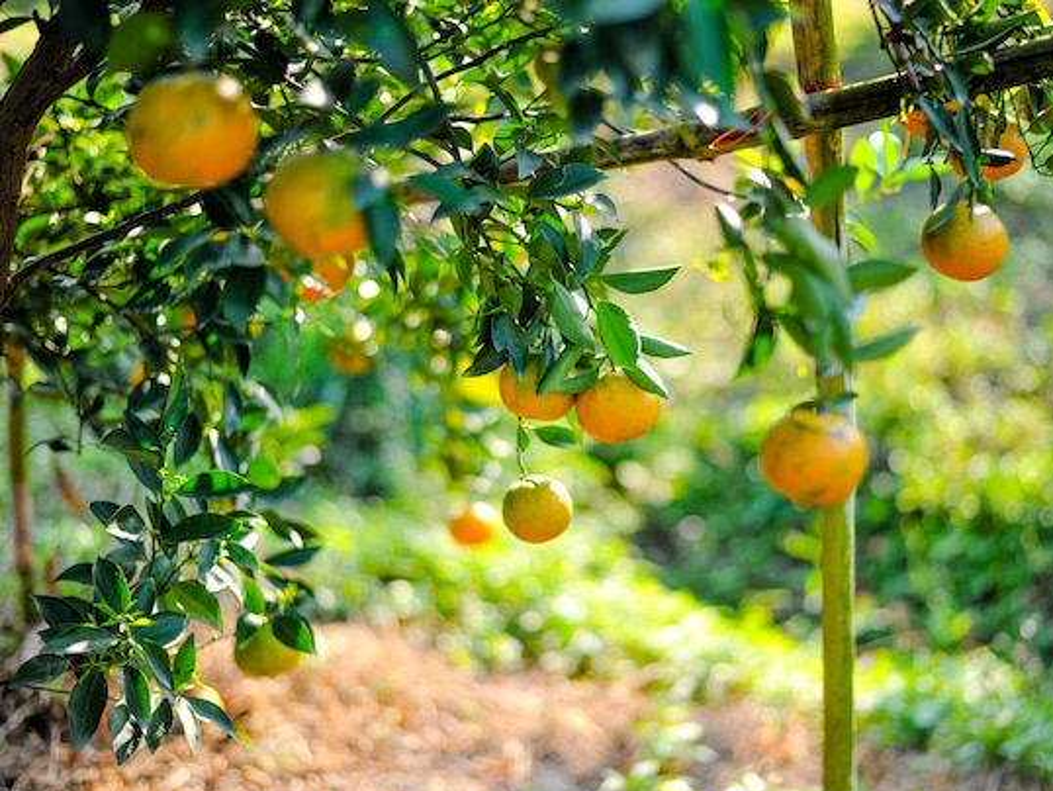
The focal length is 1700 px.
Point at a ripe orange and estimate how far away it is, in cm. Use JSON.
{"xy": [192, 130], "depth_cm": 91.7}
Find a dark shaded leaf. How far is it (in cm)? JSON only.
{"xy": [87, 707], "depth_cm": 116.0}
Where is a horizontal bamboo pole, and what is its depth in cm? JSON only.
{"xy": [871, 102], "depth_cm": 118.0}
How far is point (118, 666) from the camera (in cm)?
115.9
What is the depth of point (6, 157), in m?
1.14
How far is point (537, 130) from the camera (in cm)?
119.6
